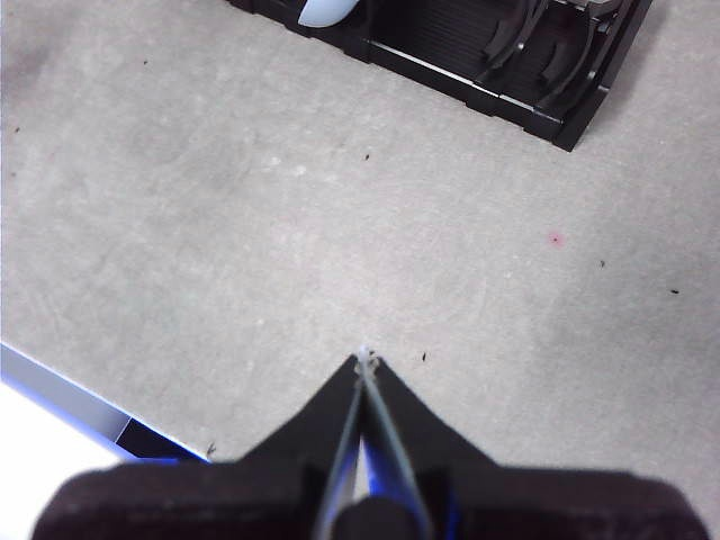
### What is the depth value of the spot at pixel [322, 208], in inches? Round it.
16 in

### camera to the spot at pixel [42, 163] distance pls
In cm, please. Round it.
42 cm

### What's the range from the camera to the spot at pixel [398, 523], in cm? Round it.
7 cm

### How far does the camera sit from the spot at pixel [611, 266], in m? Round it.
0.38 m

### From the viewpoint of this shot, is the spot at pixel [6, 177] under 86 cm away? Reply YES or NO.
YES

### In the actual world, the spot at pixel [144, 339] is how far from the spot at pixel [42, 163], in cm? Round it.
18 cm

